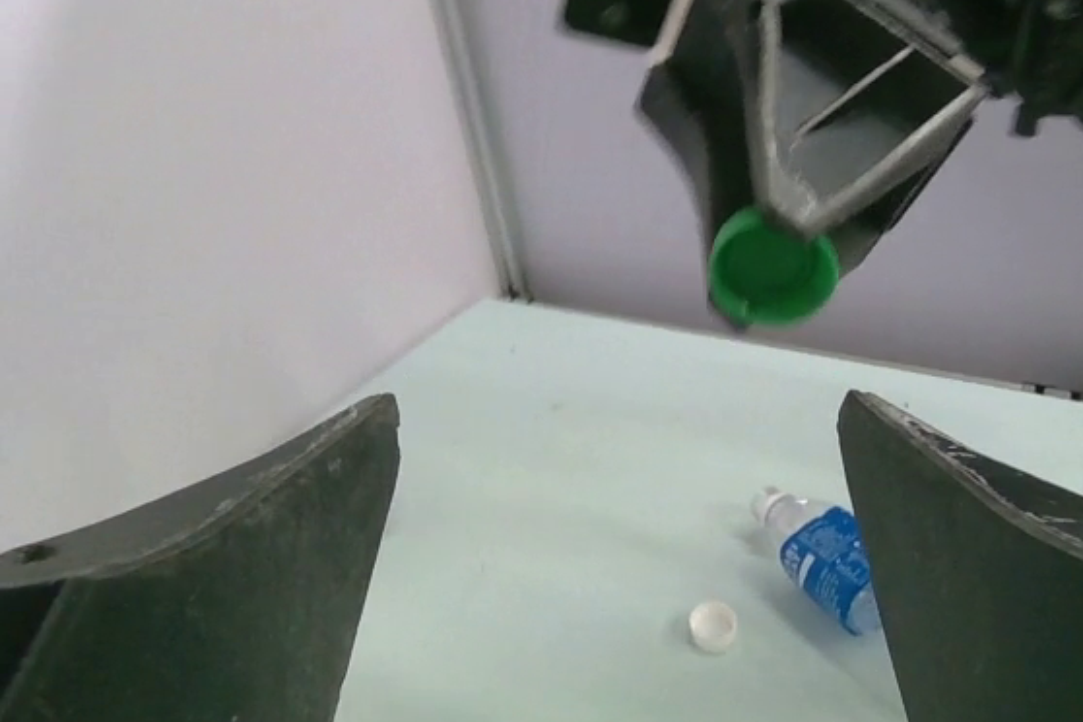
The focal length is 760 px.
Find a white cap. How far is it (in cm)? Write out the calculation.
Location: (713, 629)
Edges: (712, 600), (712, 653)
Apparent size = 653 − 600 = 53 px
Real size ≈ 3.4 cm
Depth = focal length × real size ÷ apparent size = 760 × 3.4 ÷ 53 = 48.8 cm
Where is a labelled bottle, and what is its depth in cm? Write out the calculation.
Location: (827, 559)
Edges: (782, 491), (878, 630)
Apparent size = √((878 − 782)² + (630 − 491)²) = 169 px
Real size ≈ 11.2 cm
Depth = focal length × real size ÷ apparent size = 760 × 11.2 ÷ 169 = 50.4 cm
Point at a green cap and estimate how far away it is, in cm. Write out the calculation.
Location: (773, 268)
Edges: (711, 252), (826, 300)
Apparent size = √((826 − 711)² + (300 − 252)²) = 125 px
Real size ≈ 3.2 cm
Depth = focal length × real size ÷ apparent size = 760 × 3.2 ÷ 125 = 19.5 cm
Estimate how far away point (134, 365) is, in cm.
64.9
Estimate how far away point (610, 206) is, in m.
0.919
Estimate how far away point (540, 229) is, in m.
0.994
